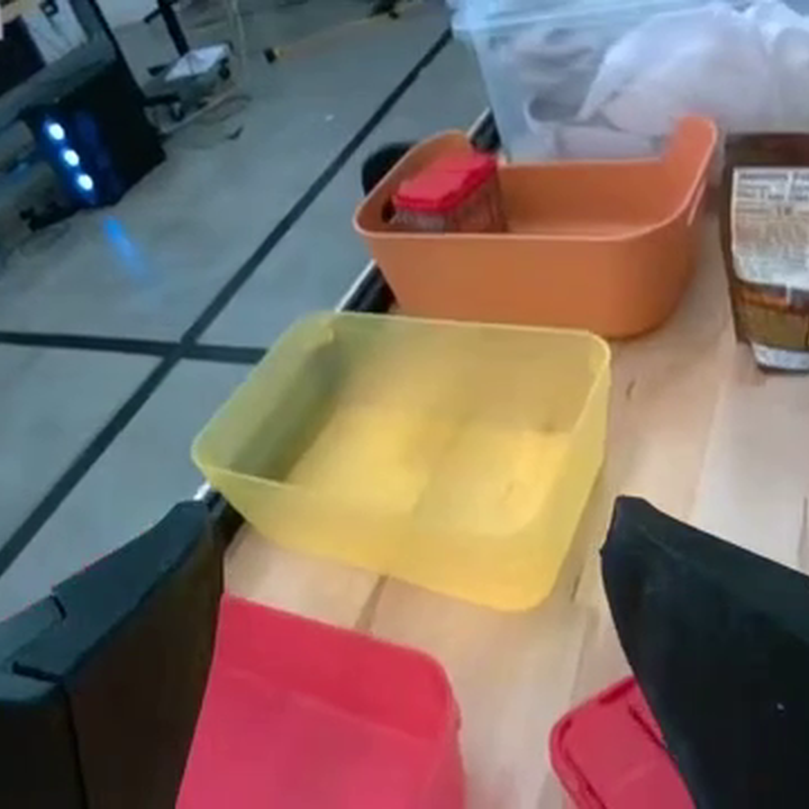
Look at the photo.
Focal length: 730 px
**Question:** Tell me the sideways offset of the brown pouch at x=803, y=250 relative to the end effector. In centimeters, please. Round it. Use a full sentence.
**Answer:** Laterally, the brown pouch at x=803, y=250 lies away from the gripper tips by 21 cm to the right.

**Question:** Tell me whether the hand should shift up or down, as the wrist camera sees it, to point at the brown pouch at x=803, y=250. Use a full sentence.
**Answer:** From the wrist cam's viewpoint, getting the tool on the brown pouch at x=803, y=250 means going up.

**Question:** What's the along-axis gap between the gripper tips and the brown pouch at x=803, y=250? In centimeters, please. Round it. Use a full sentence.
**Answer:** The approach depth from the fingertips to the brown pouch at x=803, y=250 is about 26 cm.

